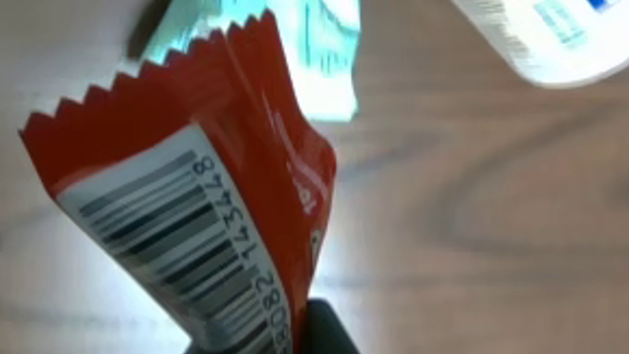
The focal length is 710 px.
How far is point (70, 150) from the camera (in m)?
0.063
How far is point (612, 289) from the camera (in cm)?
35.0
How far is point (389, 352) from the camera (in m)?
0.340
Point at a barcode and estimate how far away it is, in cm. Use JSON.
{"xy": [159, 207], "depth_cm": 6.6}
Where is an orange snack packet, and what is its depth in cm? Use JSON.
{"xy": [183, 161], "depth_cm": 6.6}
